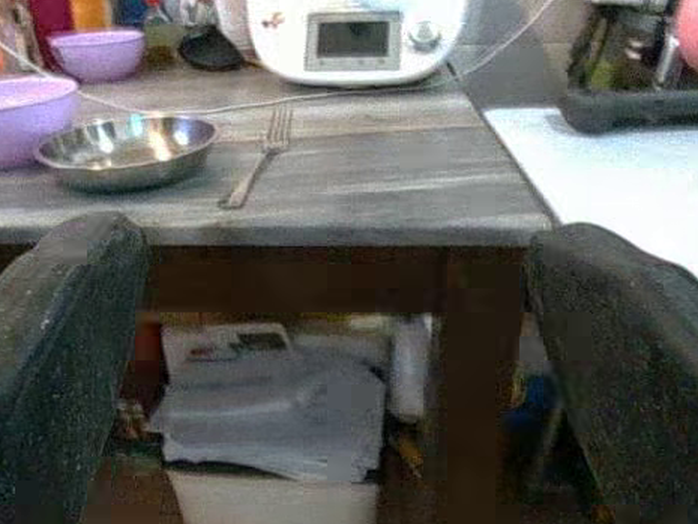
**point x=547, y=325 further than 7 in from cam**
No

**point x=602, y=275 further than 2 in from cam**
Yes

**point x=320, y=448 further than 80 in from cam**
No

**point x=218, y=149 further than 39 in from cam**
No

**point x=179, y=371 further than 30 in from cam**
Yes

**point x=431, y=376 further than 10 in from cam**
Yes

